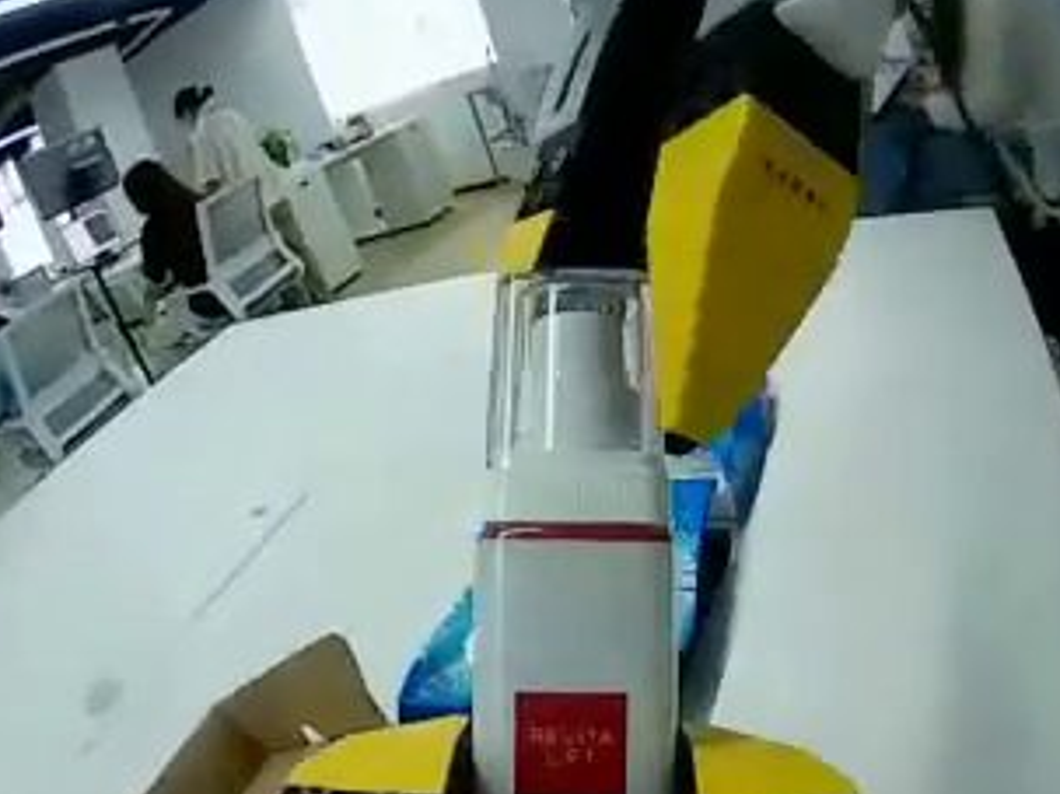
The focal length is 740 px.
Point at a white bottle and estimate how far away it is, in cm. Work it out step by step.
Location: (578, 557)
Edges: (474, 659), (673, 659)
Size in pixels = 673 - 474 = 199 px
Actual size: about 2.8 cm
Distance from the camera = focal length * actual size / size in pixels = 740 * 2.8 / 199 = 10.4 cm
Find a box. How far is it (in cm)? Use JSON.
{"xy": [313, 697], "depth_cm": 26.6}
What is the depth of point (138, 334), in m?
3.36
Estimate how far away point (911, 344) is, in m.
0.51
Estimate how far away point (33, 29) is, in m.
3.58
